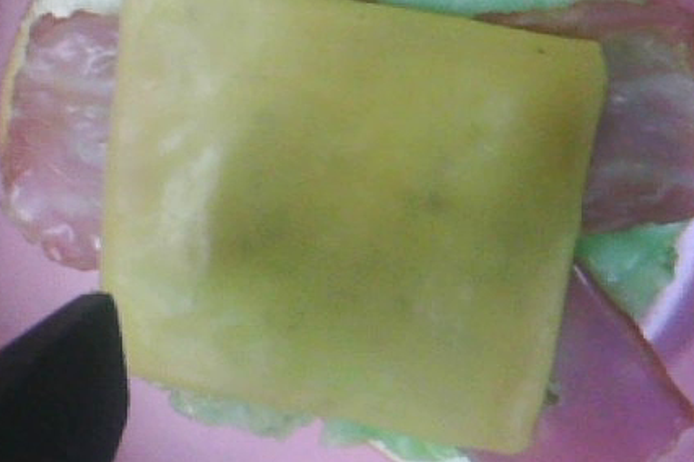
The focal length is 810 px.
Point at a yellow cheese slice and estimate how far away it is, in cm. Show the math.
Position in the image: (346, 179)
Edges: (108, 165), (571, 253)
Size in the image = √((571 − 108)² + (253 − 165)²) = 471 px
True size ≈ 8.1 cm
Depth = focal length × true size ÷ size in the image = 810 × 8.1 ÷ 471 = 13.9 cm
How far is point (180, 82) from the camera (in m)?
0.14
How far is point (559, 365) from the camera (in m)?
0.16
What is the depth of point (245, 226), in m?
0.14
